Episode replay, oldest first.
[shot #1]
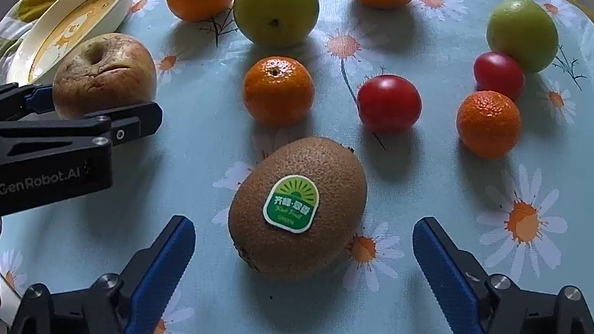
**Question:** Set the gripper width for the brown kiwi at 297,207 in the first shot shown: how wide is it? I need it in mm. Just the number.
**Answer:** 63

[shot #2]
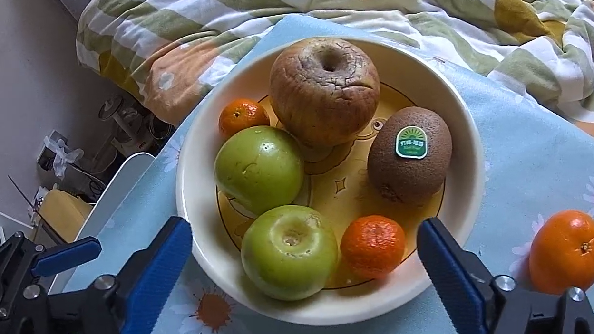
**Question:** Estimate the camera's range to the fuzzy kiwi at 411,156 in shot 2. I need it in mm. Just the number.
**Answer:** 151

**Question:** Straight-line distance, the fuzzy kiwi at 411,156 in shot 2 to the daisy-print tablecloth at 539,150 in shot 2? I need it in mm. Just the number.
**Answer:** 127

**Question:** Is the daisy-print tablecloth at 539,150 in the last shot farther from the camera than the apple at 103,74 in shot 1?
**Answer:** yes

